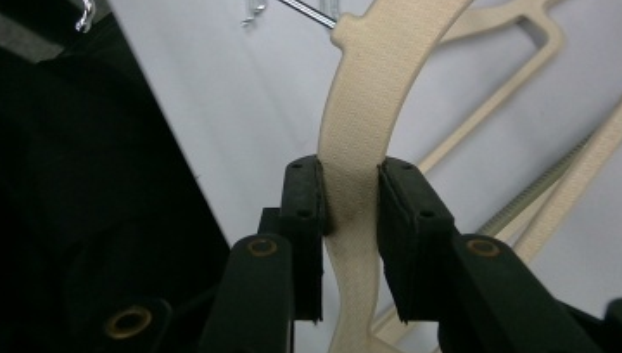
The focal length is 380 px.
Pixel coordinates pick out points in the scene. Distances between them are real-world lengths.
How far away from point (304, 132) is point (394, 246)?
152 millimetres

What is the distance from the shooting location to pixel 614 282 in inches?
7.71

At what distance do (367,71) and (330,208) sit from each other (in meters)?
0.03

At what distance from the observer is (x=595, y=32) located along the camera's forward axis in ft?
0.63

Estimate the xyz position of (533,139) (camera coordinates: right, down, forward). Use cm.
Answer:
(12.0, -2.0, 20.1)

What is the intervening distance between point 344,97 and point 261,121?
0.503 ft

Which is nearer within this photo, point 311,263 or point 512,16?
point 311,263

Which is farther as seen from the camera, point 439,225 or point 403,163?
point 403,163

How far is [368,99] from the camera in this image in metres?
0.08

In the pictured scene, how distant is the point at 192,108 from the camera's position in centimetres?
23.8

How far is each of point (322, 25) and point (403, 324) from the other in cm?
17.9

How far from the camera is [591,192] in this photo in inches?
7.73

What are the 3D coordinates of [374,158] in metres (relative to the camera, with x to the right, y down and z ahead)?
(0.015, -0.004, 0.086)

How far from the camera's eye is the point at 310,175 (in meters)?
0.09

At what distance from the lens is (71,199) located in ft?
0.86

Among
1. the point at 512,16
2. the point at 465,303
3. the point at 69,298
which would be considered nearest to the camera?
the point at 465,303

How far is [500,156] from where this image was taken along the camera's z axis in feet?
0.67

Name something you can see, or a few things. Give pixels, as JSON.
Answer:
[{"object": "beige hanger", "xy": [365, 102]}]
